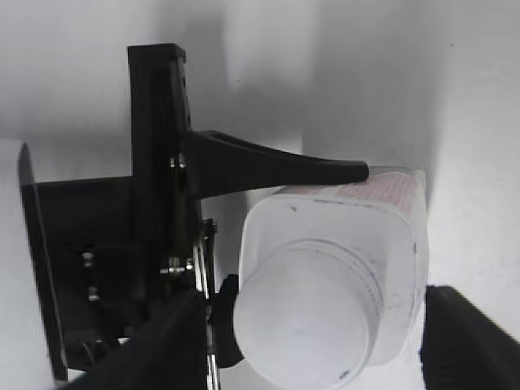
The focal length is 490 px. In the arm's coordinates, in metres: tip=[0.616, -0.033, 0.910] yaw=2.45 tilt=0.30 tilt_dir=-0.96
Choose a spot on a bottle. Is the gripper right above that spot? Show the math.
Bottle: pixel (334, 257)
Where the gripper would land: (322, 312)
Offset right in the picture ≈ -0.001 m
Offset up in the picture ≈ 0.009 m
Picture right, in the arm's axes = (cos(yaw), sin(yaw)) = (cos(2.45), sin(2.45)) = (-0.770, 0.638)
Picture up, in the arm's axes = (-sin(yaw), cos(yaw)) = (-0.638, -0.770)
Move = offset right × picture right + offset up × picture up = -0.001 × (-0.770, 0.638) + 0.009 × (-0.638, -0.770) = (-0.005, -0.008) m
Target = tip + move = (0.616, -0.033) + (-0.005, -0.008) = (0.611, -0.041) m
Distance to move = √((-0.005)² + (-0.008)²) = 0.009 m
Lined up (within 0.02 m)? 0.009 < 0.02, so yes
